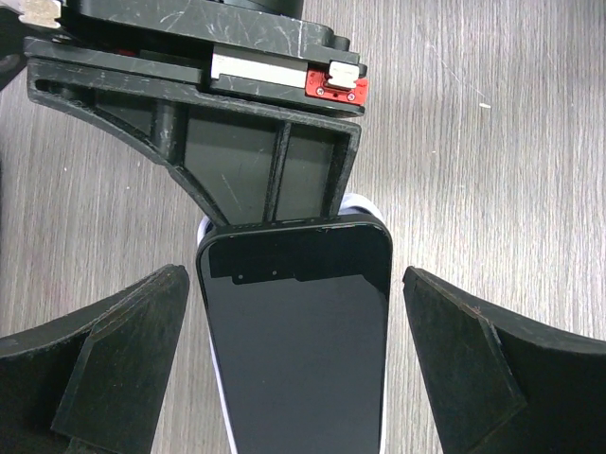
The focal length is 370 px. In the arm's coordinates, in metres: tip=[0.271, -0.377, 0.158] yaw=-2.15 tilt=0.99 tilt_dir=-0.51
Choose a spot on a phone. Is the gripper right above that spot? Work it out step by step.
Phone: pixel (295, 292)
Going straight down, the gripper lands at: (295, 274)
Gap right in the image ≈ 0.001 m
Gap up in the image ≈ -0.007 m
Image right, in the arm's axes = (cos(yaw), sin(yaw)) = (cos(-2.15), sin(-2.15)) = (-0.547, -0.837)
Image up, in the arm's axes = (-sin(yaw), cos(yaw)) = (0.837, -0.547)
Move = gap right × image right + gap up × image up = 0.001 × (-0.547, -0.837) + (-0.007) × (0.837, -0.547) = (-0.006, 0.003) m
Target = tip + move = (0.271, -0.377) + (-0.006, 0.003) = (0.265, -0.374) m
Distance to move = √((-0.006)² + 0.003²) = 0.007 m
Lined up (within 0.02 m)? 0.007 < 0.02, so yes
